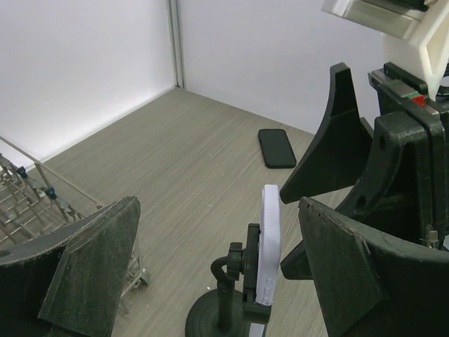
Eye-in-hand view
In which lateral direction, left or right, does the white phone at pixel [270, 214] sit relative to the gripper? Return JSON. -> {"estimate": "right"}
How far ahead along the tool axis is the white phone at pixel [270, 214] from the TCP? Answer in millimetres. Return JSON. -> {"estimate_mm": 22}
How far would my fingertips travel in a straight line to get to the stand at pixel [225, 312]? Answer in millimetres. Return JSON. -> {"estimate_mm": 243}
